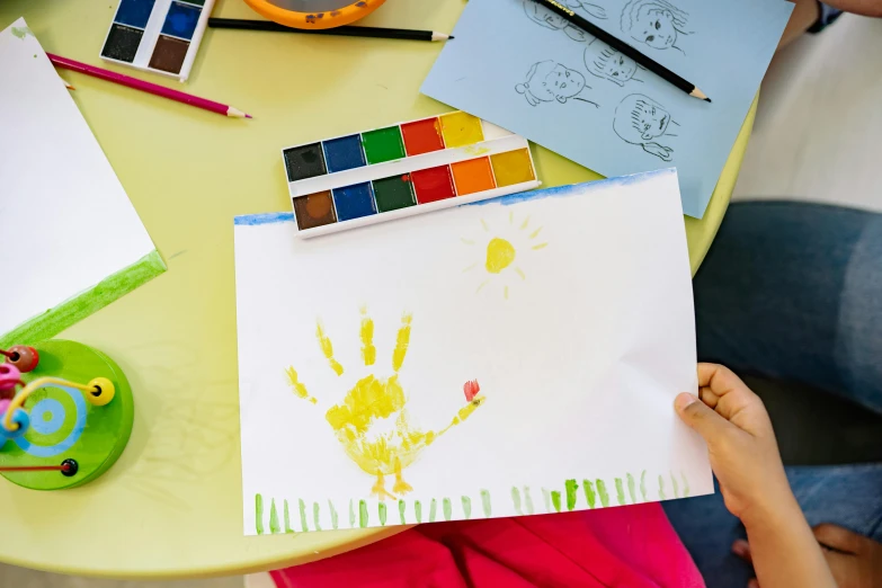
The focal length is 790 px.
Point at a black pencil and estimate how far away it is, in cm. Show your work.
Position in the image: (326, 32)
Edges: (208, 23), (450, 36)
Apparent span = √((450 - 208)² + (36 - 23)²) = 242 px
Actual span ≈ 16.4 cm
Depth = focal length · actual span / apparent span = 790 · 16.4 / 242 = 53.5 cm
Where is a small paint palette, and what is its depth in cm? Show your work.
Position in the image: (403, 172)
Edges: (288, 190), (529, 152)
Apparent span = √((529 - 288)² + (190 - 152)²) = 244 px
Actual span ≈ 16.0 cm
Depth = focal length · actual span / apparent span = 790 · 16.0 / 244 = 51.8 cm
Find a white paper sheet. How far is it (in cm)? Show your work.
Position in the image: (482, 326)
Edges: (242, 393), (692, 326)
Apparent span = √((692 - 242)² + (393 - 326)²) = 455 px
Actual span ≈ 29.0 cm
Depth = focal length · actual span / apparent span = 790 · 29.0 / 455 = 50.4 cm
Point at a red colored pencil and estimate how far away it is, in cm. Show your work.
Position in the image: (145, 87)
Edges: (49, 58), (249, 116)
Apparent span = √((249 - 49)² + (116 - 58)²) = 208 px
Actual span ≈ 14.0 cm
Depth = focal length · actual span / apparent span = 790 · 14.0 / 208 = 53.2 cm
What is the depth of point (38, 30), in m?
0.537
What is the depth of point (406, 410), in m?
0.497
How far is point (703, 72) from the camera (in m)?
0.524
